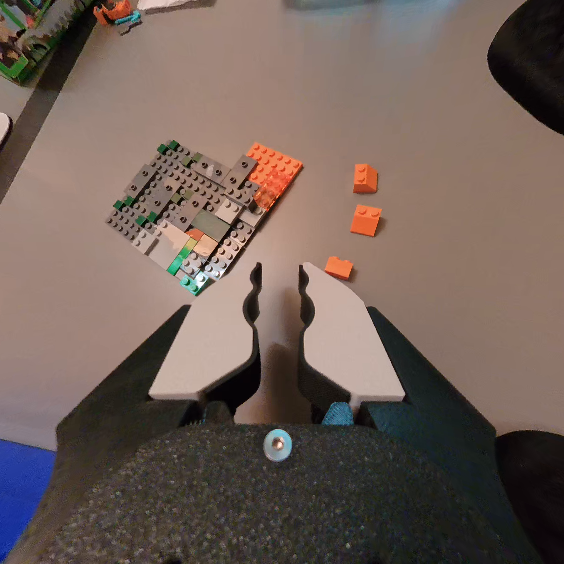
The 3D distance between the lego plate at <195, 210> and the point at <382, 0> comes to 25.4 cm.
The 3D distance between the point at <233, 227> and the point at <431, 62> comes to 20.3 cm.
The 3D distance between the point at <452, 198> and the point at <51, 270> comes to 33.1 cm.
